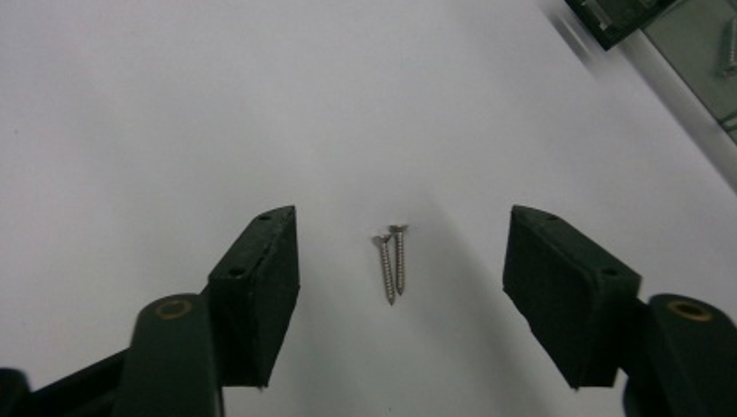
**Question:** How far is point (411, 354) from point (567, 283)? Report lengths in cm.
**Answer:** about 7.5 cm

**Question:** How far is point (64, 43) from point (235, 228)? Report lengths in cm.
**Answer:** about 10.4 cm

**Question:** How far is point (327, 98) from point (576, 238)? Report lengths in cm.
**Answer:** about 10.2 cm

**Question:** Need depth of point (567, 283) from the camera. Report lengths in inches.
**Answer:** about 2.8 in

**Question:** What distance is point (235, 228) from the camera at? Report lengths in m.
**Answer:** about 0.141 m

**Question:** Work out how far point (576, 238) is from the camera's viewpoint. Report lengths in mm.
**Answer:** about 78 mm

